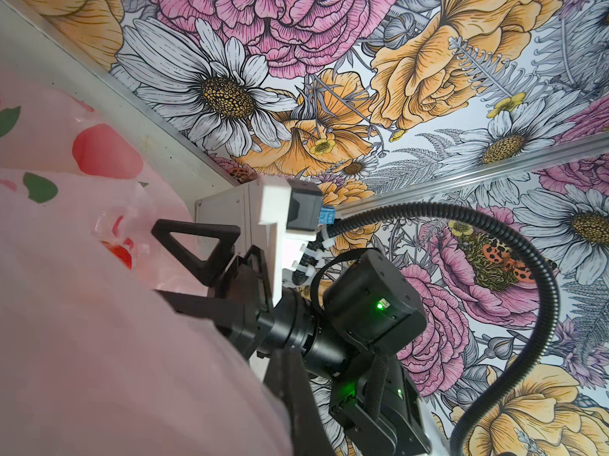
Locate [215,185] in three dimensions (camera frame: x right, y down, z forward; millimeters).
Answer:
(-213, -95, 592)

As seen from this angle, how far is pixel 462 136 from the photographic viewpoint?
2.239 ft

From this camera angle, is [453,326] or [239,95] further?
[453,326]

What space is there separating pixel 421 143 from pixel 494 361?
0.56 meters

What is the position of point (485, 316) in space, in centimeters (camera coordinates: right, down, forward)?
(48.5, 22.1, 73.6)

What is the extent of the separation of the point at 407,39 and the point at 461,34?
9.3 cm

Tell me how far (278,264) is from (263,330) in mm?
45

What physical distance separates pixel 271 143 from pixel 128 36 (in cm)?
31.9

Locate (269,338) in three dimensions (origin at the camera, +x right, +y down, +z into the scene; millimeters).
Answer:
(-30, 85, 213)

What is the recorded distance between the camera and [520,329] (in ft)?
2.31

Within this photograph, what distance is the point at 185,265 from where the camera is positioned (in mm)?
235

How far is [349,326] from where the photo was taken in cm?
22.7

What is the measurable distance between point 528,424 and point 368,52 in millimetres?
844

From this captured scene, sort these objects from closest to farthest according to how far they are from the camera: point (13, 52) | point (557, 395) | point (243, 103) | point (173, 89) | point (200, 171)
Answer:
point (13, 52)
point (173, 89)
point (243, 103)
point (200, 171)
point (557, 395)

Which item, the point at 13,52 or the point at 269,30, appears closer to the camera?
the point at 13,52

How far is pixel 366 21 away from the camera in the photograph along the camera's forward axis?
1.299ft

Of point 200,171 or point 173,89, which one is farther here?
point 200,171

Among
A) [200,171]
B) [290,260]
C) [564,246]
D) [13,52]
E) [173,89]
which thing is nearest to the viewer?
[290,260]

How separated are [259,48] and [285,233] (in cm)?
35.3

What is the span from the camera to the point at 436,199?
0.86 metres

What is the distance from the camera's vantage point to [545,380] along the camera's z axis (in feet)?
2.17

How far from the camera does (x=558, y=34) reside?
0.47m

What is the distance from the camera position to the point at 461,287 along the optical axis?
77.5 cm
